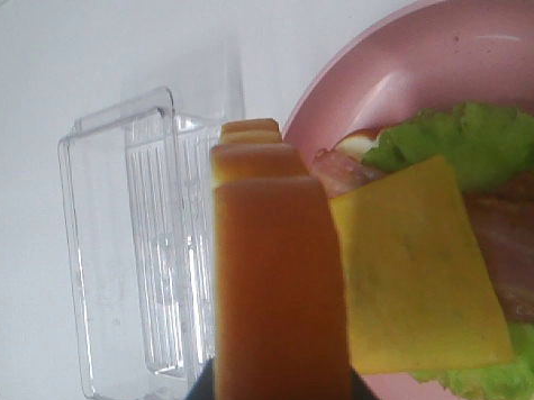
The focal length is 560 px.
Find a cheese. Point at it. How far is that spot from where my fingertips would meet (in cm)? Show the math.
Where the fingertips would meet: at (264, 394), depth: about 12.0 cm
Cheese: at (423, 303), depth: about 21.9 cm
Ahead = object depth - fingertip depth = 21.9 - 12.0 = 9.9 cm
Right of the fingertips: about 6.2 cm
Down from the fingertips: about -1.0 cm
Distance = sqrt(ahead^2 + right^2 + down^2) = sqrt(9.9^2 + 6.2^2 + (-1.0)^2) = 11.7 cm
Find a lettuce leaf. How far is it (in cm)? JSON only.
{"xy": [490, 143], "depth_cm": 20.6}
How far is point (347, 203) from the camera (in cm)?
24.1
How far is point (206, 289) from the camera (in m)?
0.373
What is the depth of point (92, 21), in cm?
44.8
